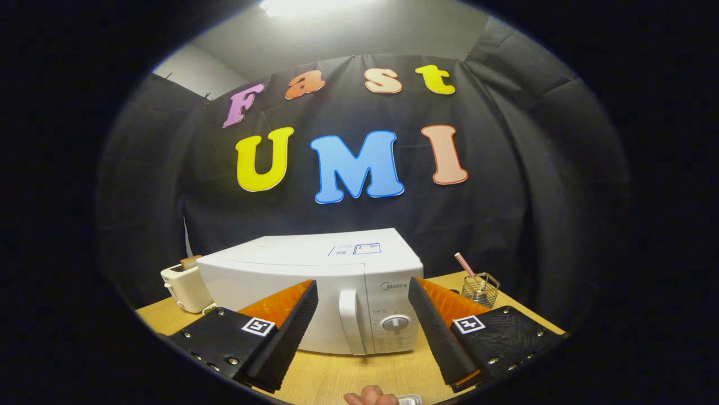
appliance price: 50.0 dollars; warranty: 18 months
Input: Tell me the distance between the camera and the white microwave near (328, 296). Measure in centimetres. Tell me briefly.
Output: About 21.5 cm.
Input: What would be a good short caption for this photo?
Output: Robot gripper facing a microwave beneath colourful letters
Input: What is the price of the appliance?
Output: The appliance costs 50.0 dollars.
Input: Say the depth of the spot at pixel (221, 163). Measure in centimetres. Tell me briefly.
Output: Roughly 67.9 cm.
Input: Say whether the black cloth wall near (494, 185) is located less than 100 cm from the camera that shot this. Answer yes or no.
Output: Yes
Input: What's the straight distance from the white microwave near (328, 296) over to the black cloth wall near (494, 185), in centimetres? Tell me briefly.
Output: Roughly 70.9 cm in a straight line.
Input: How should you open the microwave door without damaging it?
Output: Grip the vertical handle on the front firmly but gently and pull it smoothly towards you.
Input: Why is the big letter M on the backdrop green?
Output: It isn't green; it's blue.
